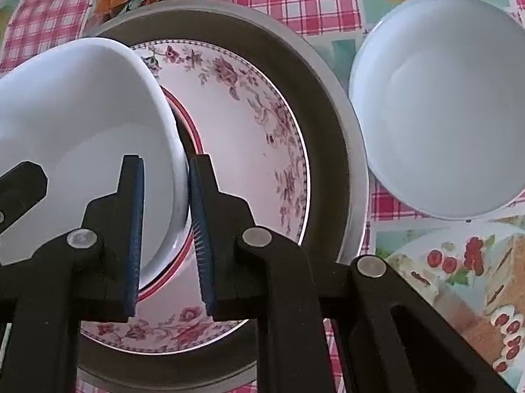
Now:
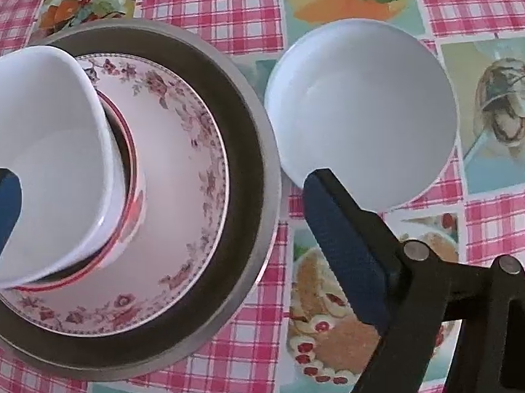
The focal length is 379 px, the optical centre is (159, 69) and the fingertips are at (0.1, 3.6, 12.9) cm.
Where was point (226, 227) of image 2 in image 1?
[307, 236]
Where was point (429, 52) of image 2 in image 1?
[521, 27]
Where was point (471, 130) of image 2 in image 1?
out of view
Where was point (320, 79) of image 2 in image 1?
[407, 61]
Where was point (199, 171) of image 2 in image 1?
[275, 170]
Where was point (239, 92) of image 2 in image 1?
[318, 78]
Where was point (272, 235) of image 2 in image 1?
[359, 241]
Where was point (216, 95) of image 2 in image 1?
[292, 82]
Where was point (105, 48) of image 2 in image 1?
[166, 33]
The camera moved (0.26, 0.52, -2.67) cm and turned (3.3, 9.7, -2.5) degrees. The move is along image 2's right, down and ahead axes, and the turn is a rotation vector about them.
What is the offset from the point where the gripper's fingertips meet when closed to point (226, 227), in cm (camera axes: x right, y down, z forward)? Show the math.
Match in image 1: (307, 236)
Lens distortion: too large to triangulate
Depth ≈ 17.7 cm
Right of the camera ≈ 3.4 cm
Down from the camera ≈ 8.0 cm
Offset = (right, down, depth) - fingertips = (3.4, 8.0, 17.7) - (0.1, 3.6, 12.9) = (3.3, 4.4, 4.8) cm
If I closed now, would that point be between the fingertips? no
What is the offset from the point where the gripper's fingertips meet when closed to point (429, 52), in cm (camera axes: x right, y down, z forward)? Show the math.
Match in image 1: (521, 27)
Lens distortion: too large to triangulate
Depth ≈ 18.0 cm
Right of the camera ≈ 15.8 cm
Down from the camera ≈ -1.0 cm
Offset = (right, down, depth) - fingertips = (15.8, -1.0, 18.0) - (0.1, 3.6, 12.9) = (15.7, -4.6, 5.1) cm
If I closed now, would that point be between the fingertips? no
